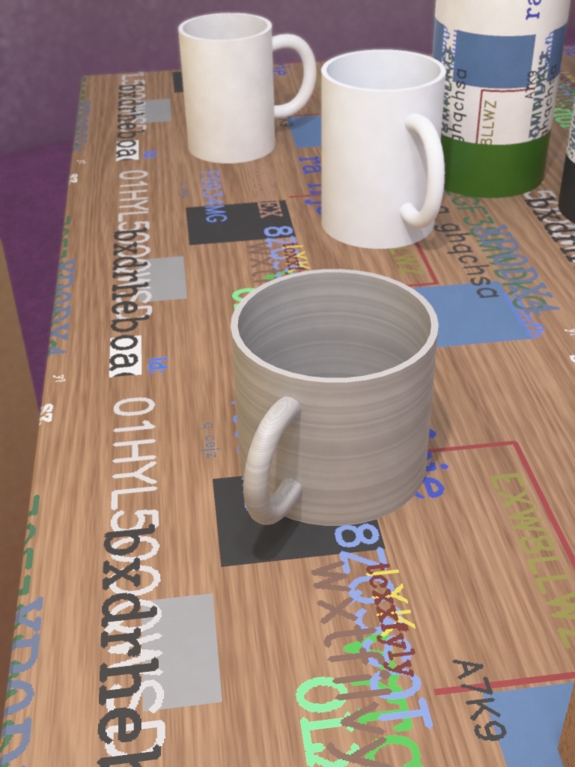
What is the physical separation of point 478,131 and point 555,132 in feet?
0.492

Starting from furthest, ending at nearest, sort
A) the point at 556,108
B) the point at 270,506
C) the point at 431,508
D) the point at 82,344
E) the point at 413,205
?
the point at 556,108 → the point at 413,205 → the point at 82,344 → the point at 431,508 → the point at 270,506

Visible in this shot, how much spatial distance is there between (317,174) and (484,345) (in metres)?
0.245

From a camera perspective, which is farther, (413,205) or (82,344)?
(413,205)

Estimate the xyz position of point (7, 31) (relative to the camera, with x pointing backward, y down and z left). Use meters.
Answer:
(-2.878, -1.044, 0.829)

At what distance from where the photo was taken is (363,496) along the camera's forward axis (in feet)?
1.386

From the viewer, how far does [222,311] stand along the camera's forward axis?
22.65 inches

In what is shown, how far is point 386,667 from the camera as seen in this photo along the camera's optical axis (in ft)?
1.214

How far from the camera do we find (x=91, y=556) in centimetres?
41.9

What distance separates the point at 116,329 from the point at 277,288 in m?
0.148

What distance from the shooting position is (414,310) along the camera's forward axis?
17.26 inches

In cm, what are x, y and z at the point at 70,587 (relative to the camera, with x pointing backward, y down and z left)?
(-40.5, 8.5, 9.0)

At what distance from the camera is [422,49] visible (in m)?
3.656

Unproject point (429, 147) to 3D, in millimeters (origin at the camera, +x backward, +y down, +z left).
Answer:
(-565, -137, -83)

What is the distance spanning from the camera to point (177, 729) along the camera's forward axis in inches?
13.78

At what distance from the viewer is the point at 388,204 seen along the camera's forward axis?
61.3 cm

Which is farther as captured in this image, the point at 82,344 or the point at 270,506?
the point at 82,344

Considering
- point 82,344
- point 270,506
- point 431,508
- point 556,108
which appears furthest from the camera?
point 556,108

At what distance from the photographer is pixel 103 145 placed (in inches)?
30.61

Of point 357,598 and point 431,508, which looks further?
point 431,508

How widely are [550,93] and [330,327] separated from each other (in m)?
0.298

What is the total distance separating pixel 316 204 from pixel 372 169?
92 millimetres

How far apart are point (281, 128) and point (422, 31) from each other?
3.066 metres
